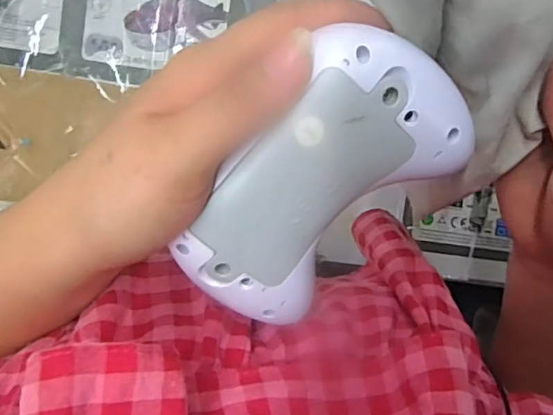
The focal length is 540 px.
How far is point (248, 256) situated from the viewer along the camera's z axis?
0.609 feet

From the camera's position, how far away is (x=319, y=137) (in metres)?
0.17

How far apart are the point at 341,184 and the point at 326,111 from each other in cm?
2.7

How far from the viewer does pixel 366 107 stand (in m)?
0.17

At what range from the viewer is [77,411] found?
13.9 cm

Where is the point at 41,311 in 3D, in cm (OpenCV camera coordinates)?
(-8.3, 3.7, 19.1)

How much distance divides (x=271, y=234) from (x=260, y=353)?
0.06m

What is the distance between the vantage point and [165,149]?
0.507 feet

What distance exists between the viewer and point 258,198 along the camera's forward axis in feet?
0.58

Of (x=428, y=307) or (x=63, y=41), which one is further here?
(x=63, y=41)

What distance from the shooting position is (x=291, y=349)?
223mm

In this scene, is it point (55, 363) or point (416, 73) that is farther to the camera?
point (416, 73)

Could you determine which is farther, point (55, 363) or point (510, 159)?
point (510, 159)

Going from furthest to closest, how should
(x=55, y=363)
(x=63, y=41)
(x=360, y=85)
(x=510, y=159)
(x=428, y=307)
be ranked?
(x=63, y=41), (x=428, y=307), (x=510, y=159), (x=360, y=85), (x=55, y=363)

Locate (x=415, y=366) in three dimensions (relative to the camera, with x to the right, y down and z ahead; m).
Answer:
(0.050, 0.056, 0.193)

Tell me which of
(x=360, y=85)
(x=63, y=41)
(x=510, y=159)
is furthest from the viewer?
(x=63, y=41)

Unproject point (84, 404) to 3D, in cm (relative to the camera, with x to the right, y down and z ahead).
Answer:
(-5.0, 5.1, 14.0)

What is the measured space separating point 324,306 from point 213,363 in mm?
62

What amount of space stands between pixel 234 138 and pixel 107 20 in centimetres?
35.8

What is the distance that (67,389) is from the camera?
0.452 ft

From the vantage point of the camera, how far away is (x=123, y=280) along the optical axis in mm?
226

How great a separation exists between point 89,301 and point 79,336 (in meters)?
0.02

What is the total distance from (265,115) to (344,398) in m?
0.11
